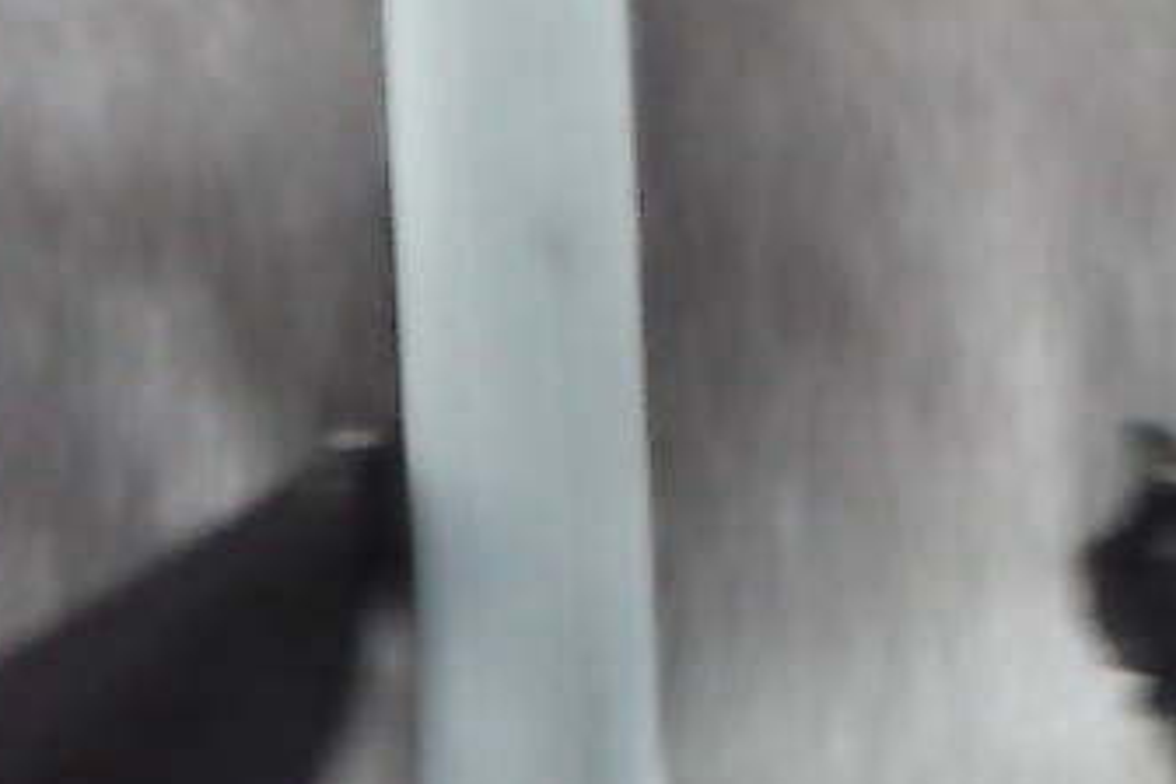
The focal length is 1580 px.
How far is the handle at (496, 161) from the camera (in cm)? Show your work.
Real size ≈ 1.9 cm
Opposite edges: (390, 165), (635, 156)
Size in pixels = √((635 − 390)² + (165 − 156)²) = 245 px
Distance = focal length × real size / size in pixels = 1580 × 1.9 / 245 = 12.3 cm
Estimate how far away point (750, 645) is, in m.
0.139
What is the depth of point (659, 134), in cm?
14.1
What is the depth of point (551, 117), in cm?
12.1
